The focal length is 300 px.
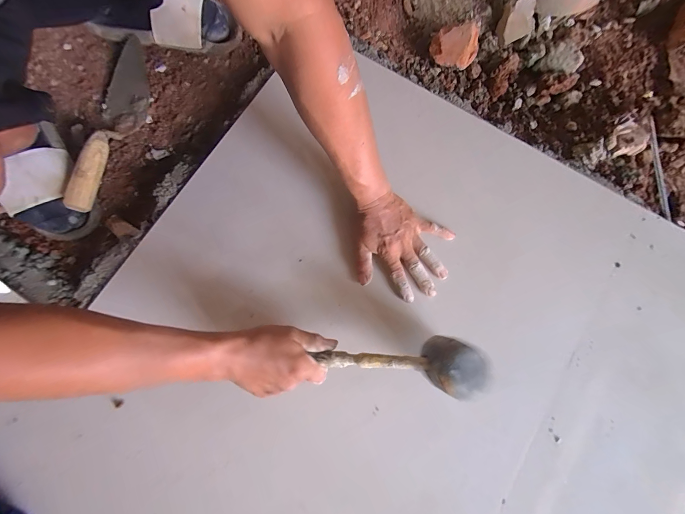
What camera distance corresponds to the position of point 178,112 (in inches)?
20.59

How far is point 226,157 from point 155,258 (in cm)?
18.6

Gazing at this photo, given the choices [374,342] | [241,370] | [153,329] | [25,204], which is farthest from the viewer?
[25,204]

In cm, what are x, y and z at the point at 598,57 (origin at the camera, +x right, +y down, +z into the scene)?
(46.7, -36.4, 54.6)

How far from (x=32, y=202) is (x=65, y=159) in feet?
0.270

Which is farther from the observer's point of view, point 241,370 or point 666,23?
point 666,23

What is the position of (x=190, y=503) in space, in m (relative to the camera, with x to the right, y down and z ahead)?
(-0.194, 0.316, 0.384)

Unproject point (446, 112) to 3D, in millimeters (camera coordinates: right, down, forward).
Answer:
(170, -235, 488)

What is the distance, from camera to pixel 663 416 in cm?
39.0

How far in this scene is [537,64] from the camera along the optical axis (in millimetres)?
555

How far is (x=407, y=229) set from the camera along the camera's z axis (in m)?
0.416

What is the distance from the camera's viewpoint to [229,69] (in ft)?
1.753

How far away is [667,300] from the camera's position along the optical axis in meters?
0.422

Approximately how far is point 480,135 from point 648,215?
0.270m

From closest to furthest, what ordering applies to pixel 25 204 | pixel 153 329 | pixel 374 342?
pixel 153 329 < pixel 374 342 < pixel 25 204

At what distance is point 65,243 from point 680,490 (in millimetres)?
921

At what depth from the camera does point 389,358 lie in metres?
0.348

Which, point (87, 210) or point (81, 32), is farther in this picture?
point (81, 32)

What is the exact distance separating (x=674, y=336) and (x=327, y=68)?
0.559 meters

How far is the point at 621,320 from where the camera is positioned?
421mm

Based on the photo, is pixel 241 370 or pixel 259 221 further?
pixel 259 221

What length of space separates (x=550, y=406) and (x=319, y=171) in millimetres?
458

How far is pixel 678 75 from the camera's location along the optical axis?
1.751 ft
